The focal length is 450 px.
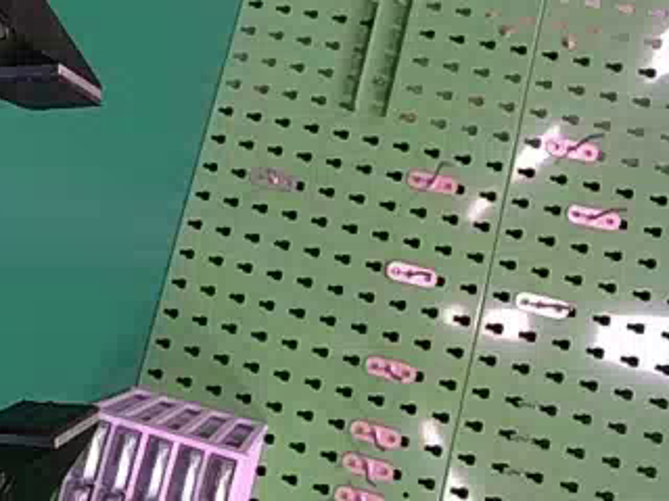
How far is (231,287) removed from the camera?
71.9 cm

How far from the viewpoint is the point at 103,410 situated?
1.859 ft

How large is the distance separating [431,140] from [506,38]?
0.701 ft

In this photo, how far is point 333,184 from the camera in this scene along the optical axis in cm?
73.4

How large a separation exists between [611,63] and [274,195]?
0.580 meters

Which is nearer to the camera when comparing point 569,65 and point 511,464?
point 511,464

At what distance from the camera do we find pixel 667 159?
0.724 m

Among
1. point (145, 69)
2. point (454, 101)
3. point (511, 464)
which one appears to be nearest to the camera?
point (145, 69)

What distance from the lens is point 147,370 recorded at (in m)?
0.706

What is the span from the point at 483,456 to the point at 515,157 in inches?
18.17

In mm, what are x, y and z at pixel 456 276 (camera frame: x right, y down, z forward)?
(189, 41, 712)

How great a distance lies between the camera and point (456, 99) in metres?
0.745

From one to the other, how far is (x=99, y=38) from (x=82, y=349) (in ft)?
1.152

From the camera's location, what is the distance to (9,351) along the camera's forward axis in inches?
15.95

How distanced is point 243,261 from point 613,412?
1.972ft

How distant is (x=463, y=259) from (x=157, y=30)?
1.751 ft

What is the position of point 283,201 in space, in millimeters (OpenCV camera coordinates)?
(-84, -80, 733)

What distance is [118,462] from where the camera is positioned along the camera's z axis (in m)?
0.540

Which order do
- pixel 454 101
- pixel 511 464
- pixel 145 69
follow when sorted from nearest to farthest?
pixel 145 69, pixel 511 464, pixel 454 101

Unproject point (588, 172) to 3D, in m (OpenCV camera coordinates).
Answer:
(0.396, -0.123, 0.726)

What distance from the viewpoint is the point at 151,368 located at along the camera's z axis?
0.706 metres

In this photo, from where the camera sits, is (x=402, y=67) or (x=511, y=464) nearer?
(x=511, y=464)
